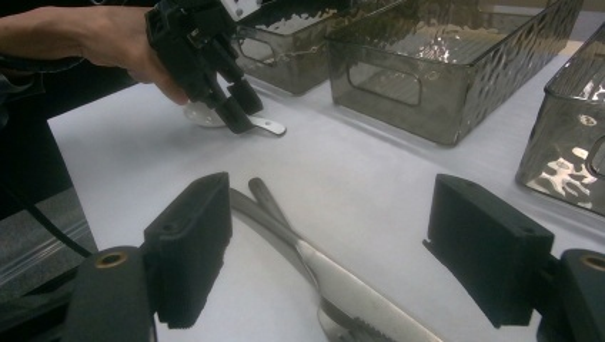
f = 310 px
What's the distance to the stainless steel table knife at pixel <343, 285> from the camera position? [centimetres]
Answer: 19.6 centimetres.
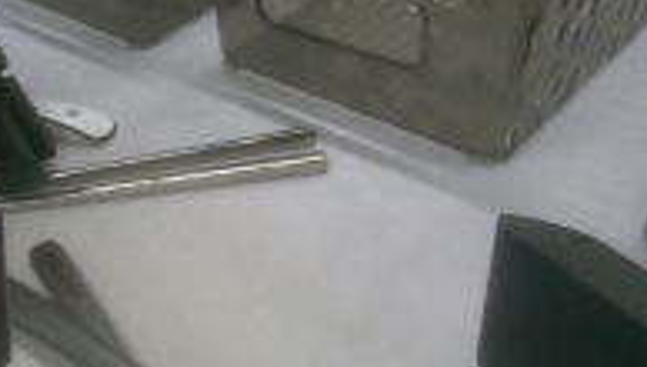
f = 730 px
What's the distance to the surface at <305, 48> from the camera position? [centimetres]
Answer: 32.3 centimetres.
